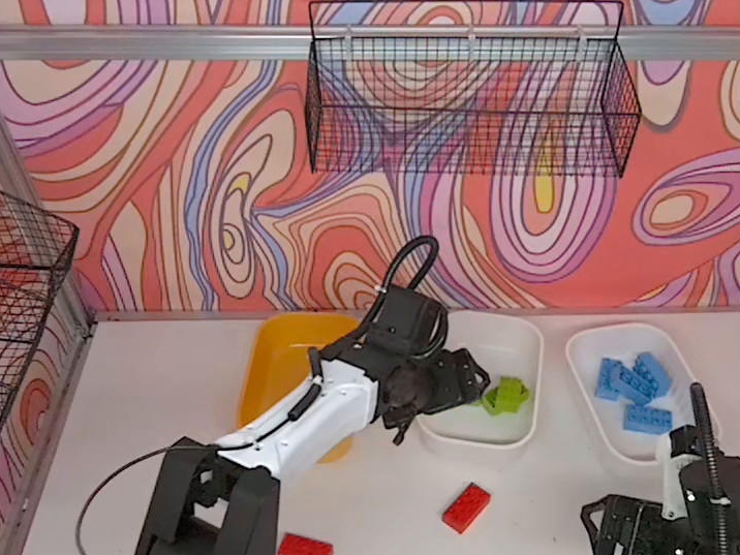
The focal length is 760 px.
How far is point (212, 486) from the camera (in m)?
0.604
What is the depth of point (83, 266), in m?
1.212
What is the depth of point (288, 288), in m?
1.247
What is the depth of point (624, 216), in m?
1.164
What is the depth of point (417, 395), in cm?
85.3
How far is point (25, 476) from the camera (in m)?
1.098
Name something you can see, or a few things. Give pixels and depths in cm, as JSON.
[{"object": "blue lego brick", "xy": [613, 379], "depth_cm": 111.4}, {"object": "blue lego brick", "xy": [642, 386], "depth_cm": 111.6}, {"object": "red lego brick", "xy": [461, 516], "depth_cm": 99.0}]
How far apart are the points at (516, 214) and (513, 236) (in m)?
0.037
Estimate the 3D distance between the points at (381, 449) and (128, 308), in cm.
52.9
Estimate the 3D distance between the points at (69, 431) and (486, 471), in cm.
60.5
